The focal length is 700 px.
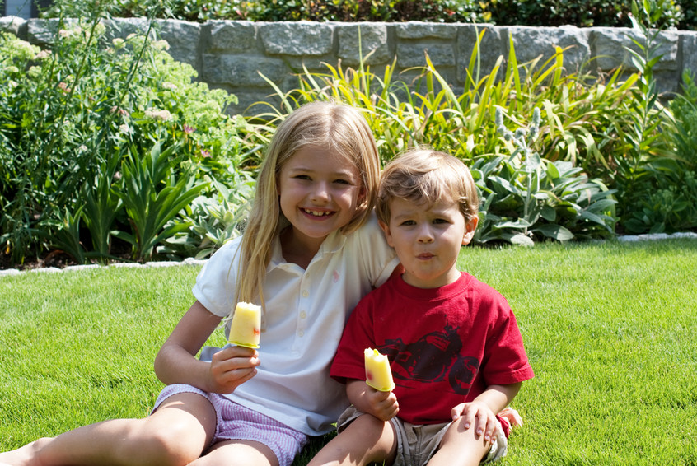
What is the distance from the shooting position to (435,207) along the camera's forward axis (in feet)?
7.02

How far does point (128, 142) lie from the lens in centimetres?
489

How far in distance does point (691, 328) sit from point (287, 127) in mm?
2024

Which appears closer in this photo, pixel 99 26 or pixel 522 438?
pixel 522 438

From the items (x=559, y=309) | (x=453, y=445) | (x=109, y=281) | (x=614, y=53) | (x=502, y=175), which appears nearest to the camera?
(x=453, y=445)

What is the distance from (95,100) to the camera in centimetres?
485

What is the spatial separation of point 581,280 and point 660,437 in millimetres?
1789

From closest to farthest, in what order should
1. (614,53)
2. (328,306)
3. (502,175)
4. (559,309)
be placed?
(328,306), (559,309), (502,175), (614,53)

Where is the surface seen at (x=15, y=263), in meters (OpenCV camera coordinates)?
(-2.24, 0.21, 4.70)

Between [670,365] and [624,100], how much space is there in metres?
4.06

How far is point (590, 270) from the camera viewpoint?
4055mm

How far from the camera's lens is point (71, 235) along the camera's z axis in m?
4.66

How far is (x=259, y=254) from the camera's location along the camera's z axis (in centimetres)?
231

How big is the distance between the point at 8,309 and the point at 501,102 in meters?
4.26

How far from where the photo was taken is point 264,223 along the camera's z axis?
2.34 meters

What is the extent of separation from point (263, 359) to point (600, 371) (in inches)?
51.3

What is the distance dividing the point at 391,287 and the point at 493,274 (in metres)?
1.89

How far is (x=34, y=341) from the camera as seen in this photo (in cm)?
317

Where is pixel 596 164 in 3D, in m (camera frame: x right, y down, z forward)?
(2.14, -0.59, 6.02)

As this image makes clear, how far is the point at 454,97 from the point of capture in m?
5.98

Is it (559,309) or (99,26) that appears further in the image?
(99,26)

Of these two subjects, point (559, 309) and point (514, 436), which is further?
point (559, 309)

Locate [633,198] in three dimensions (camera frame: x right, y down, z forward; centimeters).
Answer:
(230, -28, 564)
